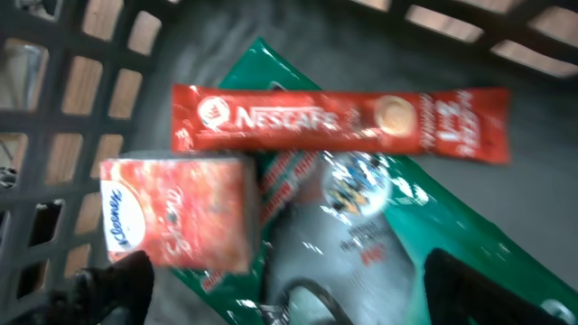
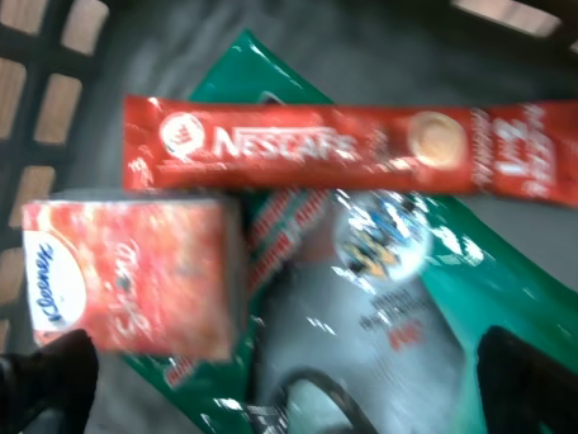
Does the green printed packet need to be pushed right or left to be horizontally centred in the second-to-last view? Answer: Left
